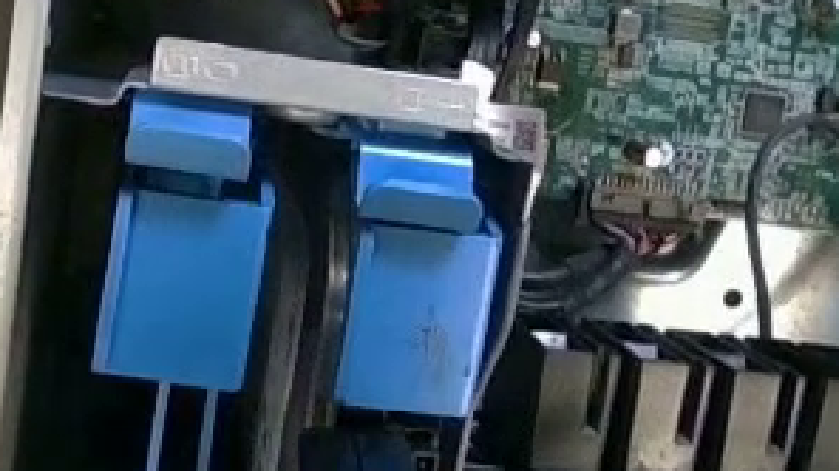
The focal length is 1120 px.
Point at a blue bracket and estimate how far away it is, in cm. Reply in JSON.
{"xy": [429, 251], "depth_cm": 15.4}
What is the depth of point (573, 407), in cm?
22.9
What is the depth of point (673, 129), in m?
0.301
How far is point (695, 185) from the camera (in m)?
0.304
